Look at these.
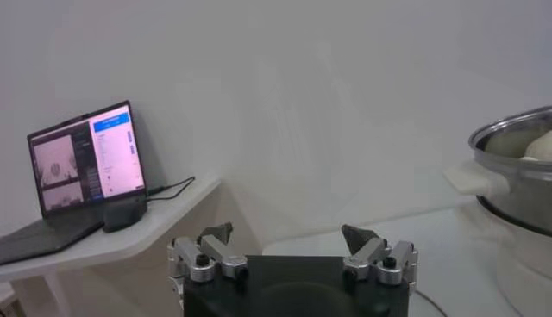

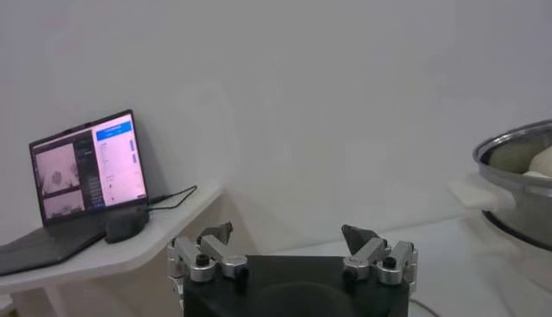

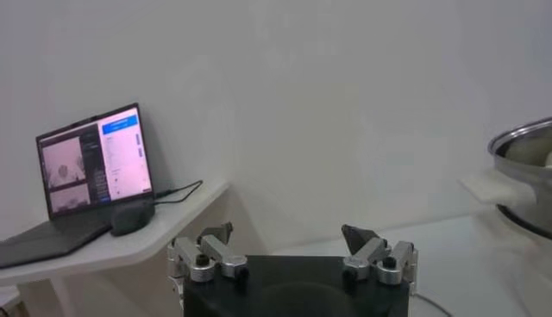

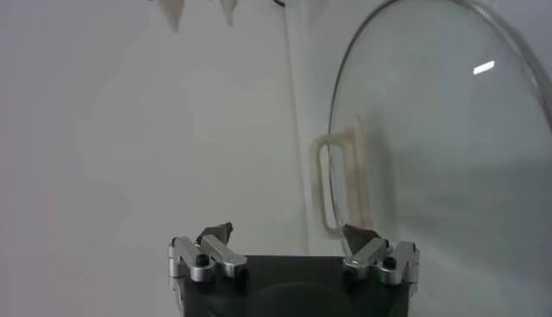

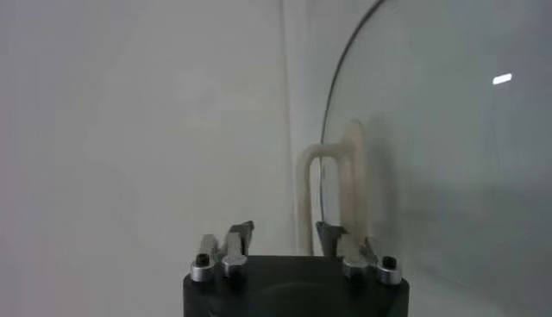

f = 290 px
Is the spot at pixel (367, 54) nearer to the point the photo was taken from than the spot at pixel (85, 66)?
Yep
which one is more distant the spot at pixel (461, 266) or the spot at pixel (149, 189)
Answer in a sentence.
Of the spot at pixel (461, 266) and the spot at pixel (149, 189), the camera is farther from the spot at pixel (149, 189).
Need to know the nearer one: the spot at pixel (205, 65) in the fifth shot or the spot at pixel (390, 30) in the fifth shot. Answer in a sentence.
Out of the spot at pixel (205, 65) in the fifth shot and the spot at pixel (390, 30) in the fifth shot, closest to the camera is the spot at pixel (390, 30) in the fifth shot.
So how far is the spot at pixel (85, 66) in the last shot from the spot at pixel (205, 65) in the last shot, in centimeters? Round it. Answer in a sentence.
As the crow flies, the spot at pixel (85, 66) in the last shot to the spot at pixel (205, 65) in the last shot is 19 cm.
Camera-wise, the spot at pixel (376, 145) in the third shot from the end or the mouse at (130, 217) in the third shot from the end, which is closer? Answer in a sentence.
Measured from the camera, the closer of the spot at pixel (376, 145) in the third shot from the end and the mouse at (130, 217) in the third shot from the end is the mouse at (130, 217) in the third shot from the end.
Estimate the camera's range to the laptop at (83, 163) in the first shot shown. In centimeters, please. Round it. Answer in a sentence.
The laptop at (83, 163) in the first shot shown is at a depth of 76 cm.
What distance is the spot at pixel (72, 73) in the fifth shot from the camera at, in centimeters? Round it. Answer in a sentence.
The estimated depth of the spot at pixel (72, 73) in the fifth shot from the camera is 46 cm.
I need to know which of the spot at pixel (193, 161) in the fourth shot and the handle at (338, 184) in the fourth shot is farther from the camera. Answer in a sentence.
From the camera's viewpoint, the farther of the spot at pixel (193, 161) in the fourth shot and the handle at (338, 184) in the fourth shot is the spot at pixel (193, 161) in the fourth shot.
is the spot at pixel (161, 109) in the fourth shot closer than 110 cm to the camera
Yep
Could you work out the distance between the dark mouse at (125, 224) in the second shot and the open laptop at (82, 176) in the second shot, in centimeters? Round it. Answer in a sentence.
The direct distance between the dark mouse at (125, 224) in the second shot and the open laptop at (82, 176) in the second shot works out to 37 cm.
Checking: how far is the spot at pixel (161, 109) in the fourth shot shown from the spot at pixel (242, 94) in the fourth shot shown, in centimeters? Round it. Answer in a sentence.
The real-world distance between the spot at pixel (161, 109) in the fourth shot shown and the spot at pixel (242, 94) in the fourth shot shown is approximately 16 cm.
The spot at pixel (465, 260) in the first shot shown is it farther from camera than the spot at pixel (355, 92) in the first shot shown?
Nope
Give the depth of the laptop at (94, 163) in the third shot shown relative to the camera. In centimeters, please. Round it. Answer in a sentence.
The scene depth at the laptop at (94, 163) in the third shot shown is 75 cm.
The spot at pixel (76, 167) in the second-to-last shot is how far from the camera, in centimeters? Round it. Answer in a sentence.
The depth of the spot at pixel (76, 167) in the second-to-last shot is 52 cm.
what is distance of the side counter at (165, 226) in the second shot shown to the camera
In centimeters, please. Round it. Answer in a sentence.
From the look of it, the side counter at (165, 226) in the second shot shown is 51 cm from the camera.
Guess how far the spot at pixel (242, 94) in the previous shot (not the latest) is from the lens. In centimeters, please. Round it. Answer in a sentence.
The distance from the camera to the spot at pixel (242, 94) in the previous shot (not the latest) comes out to 56 cm.
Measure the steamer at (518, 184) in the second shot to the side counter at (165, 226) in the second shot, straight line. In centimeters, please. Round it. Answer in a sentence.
The estimated distance from the side counter at (165, 226) in the second shot to the steamer at (518, 184) in the second shot is 50 cm.
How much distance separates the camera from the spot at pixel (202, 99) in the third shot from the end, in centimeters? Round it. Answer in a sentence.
Seen from the camera, the spot at pixel (202, 99) in the third shot from the end lies at a depth of 69 cm.
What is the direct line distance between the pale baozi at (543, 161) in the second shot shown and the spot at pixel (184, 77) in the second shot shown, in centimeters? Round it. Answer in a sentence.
The 3D distance between the pale baozi at (543, 161) in the second shot shown and the spot at pixel (184, 77) in the second shot shown comes to 69 cm.
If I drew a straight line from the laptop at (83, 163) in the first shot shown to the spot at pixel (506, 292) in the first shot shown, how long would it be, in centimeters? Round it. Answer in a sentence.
The spot at pixel (506, 292) in the first shot shown lies at a distance from the laptop at (83, 163) in the first shot shown of about 92 cm.
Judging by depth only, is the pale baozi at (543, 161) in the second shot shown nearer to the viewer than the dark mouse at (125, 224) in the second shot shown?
Yep
